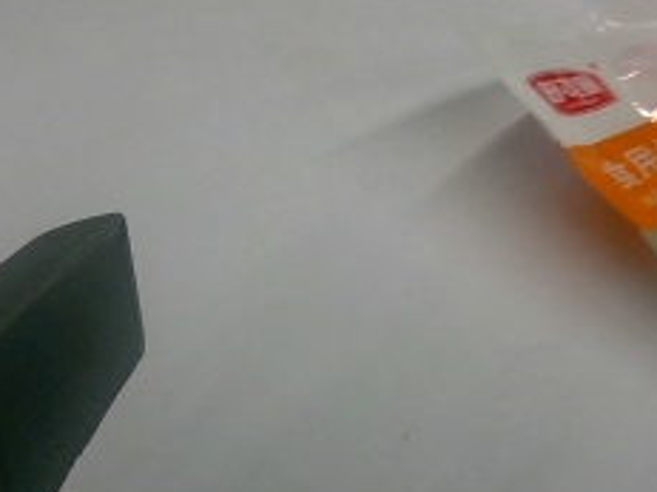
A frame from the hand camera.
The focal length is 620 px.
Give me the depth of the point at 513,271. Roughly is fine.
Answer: Roughly 8 inches.
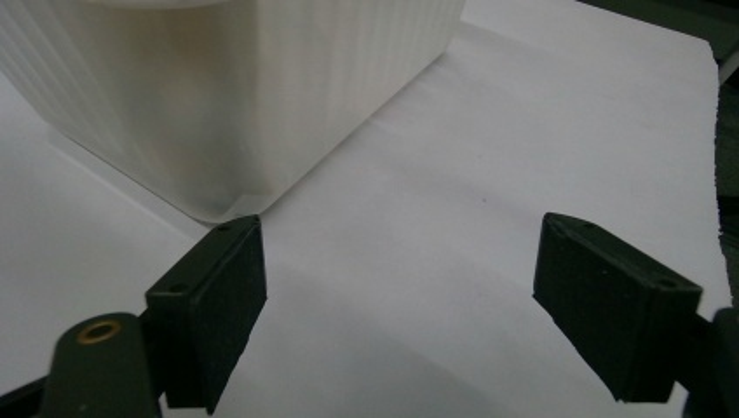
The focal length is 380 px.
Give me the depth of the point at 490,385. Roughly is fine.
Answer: Roughly 5 inches.
